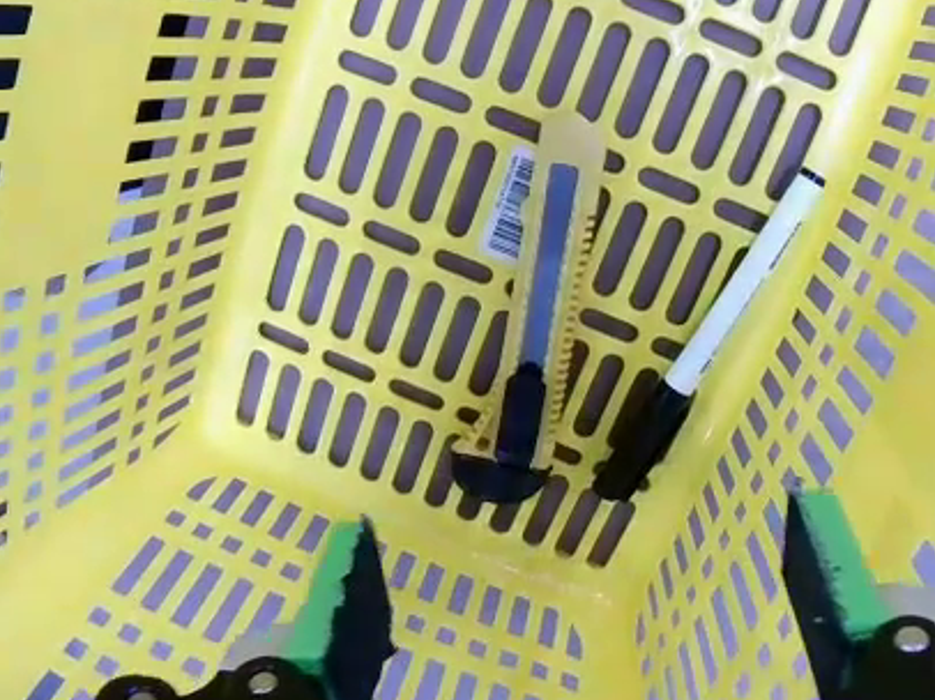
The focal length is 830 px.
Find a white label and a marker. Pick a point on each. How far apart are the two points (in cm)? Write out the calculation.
White label: pixel (507, 226), depth ≈ 28.5 cm
Marker: pixel (659, 417), depth ≈ 28.8 cm
Gap in the image plane ≈ 8.5 cm
Depth gap = 28.8 − 28.5 = 0.3 cm
Total distance = √(gap in the image plane² + depth gap²) = √(8.5² + 0.3²) = 8.5 cm
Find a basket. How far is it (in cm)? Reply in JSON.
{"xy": [203, 14], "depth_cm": 21.3}
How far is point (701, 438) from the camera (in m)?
0.296
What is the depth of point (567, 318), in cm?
28.2
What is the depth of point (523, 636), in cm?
29.3
